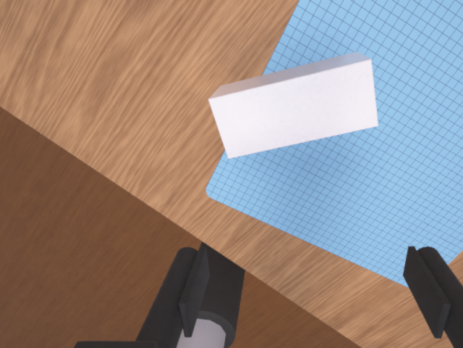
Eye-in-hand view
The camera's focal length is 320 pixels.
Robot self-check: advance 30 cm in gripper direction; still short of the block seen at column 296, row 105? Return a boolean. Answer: false
